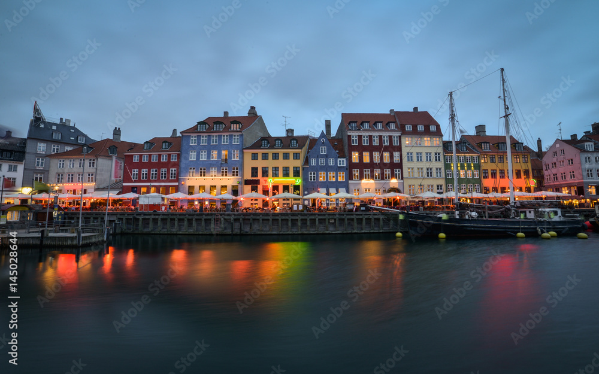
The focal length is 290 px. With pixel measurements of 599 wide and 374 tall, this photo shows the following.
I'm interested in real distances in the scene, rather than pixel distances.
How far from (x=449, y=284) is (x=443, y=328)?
5.81 m

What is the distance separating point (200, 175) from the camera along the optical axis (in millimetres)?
48625

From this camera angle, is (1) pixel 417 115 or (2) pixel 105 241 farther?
(1) pixel 417 115

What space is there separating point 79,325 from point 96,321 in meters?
0.51

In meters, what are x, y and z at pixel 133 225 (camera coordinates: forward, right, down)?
(37.75, -21.29, 5.00)

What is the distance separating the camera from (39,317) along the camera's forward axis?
35.6 ft

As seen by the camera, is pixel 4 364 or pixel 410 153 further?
pixel 410 153

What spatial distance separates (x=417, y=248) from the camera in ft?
85.0

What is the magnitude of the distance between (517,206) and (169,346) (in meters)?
37.0

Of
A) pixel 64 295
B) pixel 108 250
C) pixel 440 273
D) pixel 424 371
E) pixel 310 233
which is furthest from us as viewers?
pixel 310 233

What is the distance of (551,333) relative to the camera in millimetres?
9484

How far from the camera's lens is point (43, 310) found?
11.6 metres

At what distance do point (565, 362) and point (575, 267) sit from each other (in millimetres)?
14023

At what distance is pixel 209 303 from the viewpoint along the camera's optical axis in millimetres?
12469

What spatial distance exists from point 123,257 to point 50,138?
47.9 m

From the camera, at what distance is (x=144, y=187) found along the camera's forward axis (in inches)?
1948

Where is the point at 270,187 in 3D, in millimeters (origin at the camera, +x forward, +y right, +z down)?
(43469, -4299, 0)

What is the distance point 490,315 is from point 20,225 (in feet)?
133

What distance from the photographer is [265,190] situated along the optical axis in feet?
155

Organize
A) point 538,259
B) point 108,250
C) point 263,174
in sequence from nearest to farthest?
1. point 538,259
2. point 108,250
3. point 263,174

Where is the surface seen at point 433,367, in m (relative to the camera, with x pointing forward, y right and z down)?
(7.53, 3.43, 4.64)

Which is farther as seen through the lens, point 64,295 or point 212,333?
point 64,295

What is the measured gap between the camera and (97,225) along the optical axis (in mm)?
36938
